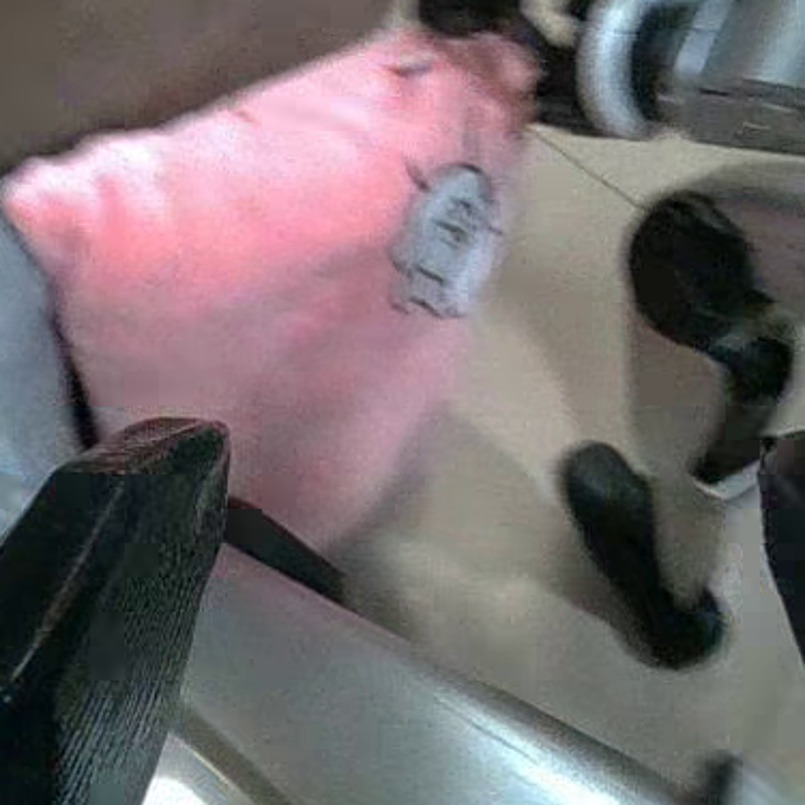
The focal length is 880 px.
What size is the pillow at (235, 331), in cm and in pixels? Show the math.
True size ≈ 21.4 cm
Edges: (87, 385), (500, 238)
Size in pixels = √((500 − 87)² + (385 − 238)²) = 438 px
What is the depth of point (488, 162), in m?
0.420
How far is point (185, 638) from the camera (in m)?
0.093
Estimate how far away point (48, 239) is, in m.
0.310
